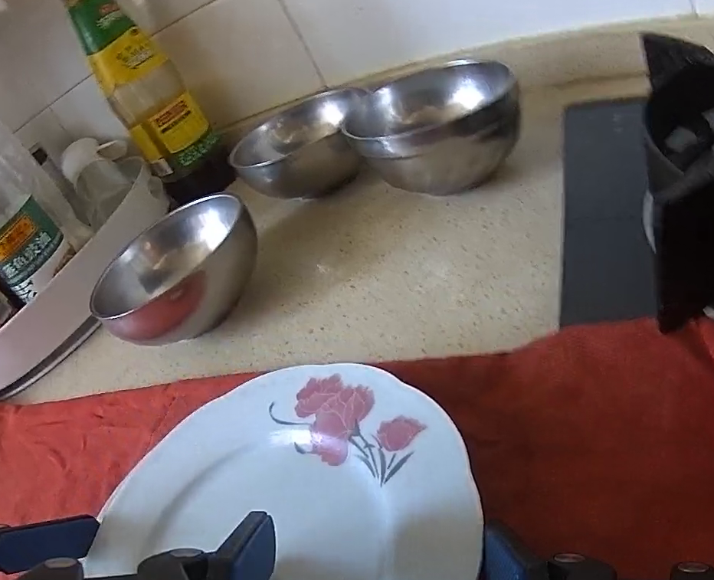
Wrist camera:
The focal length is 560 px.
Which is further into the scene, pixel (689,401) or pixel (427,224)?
pixel (427,224)
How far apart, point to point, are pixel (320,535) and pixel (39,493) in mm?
245
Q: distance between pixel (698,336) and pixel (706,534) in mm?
75
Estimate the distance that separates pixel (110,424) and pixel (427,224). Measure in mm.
227
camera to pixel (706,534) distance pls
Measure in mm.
131
